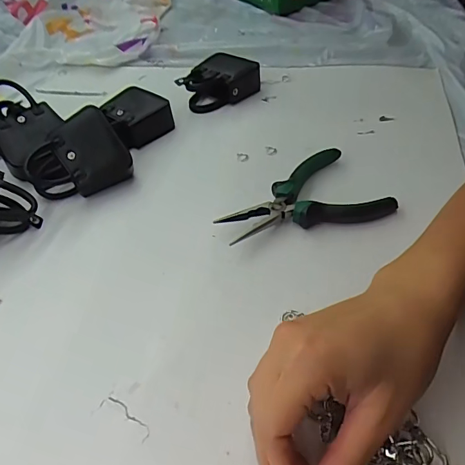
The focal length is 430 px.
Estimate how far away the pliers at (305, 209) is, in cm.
39.1
